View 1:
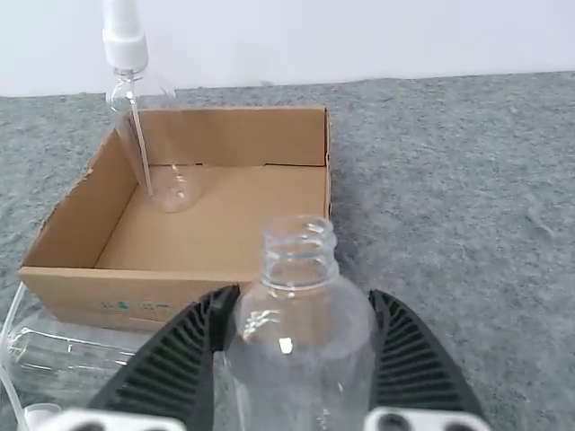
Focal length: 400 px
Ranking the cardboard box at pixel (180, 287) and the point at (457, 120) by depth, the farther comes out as the point at (457, 120).
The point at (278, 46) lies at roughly 41.5 centimeters from the camera.
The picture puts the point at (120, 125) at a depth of 25.9 centimeters.
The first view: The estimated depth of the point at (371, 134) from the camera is 37.3 centimeters.
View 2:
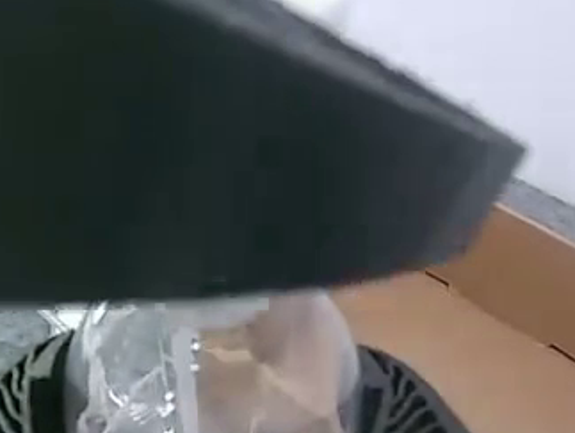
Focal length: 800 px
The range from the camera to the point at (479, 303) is 38.9 centimeters.
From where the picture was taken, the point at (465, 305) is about 38.9 centimeters away.
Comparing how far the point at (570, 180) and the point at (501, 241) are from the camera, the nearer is the point at (501, 241).
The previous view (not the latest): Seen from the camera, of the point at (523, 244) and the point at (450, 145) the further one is the point at (450, 145).
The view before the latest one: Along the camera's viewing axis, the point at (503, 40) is 41.6 centimeters out.
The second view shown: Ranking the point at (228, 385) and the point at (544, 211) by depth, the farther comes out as the point at (544, 211).
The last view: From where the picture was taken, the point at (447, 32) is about 48.5 centimeters away.
